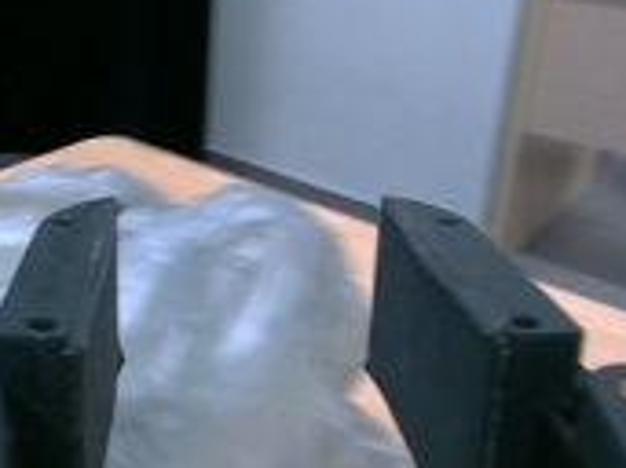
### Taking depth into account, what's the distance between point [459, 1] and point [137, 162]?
0.99 m.

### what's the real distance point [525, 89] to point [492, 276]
1.49 m.

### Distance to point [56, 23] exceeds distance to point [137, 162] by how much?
0.89 m.

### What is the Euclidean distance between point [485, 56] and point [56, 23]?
0.83 m.

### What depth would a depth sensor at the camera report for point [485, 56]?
1.50 m.

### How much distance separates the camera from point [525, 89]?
1.51 m.

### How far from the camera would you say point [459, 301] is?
0.08 m.

